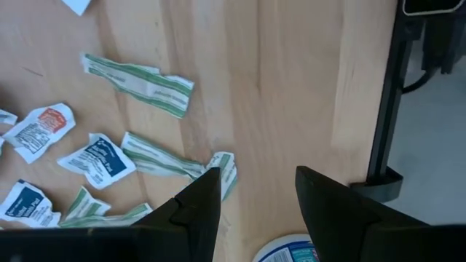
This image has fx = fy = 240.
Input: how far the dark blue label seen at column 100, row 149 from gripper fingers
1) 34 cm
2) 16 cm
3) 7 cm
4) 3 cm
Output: 2)
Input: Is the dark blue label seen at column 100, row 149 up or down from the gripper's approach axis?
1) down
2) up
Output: 1)
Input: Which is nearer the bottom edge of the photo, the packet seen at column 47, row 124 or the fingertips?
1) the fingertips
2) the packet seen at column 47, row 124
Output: 1)
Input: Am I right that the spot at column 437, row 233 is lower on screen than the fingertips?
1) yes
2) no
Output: 1)
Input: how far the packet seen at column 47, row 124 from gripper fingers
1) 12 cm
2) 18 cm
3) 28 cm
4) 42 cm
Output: 2)
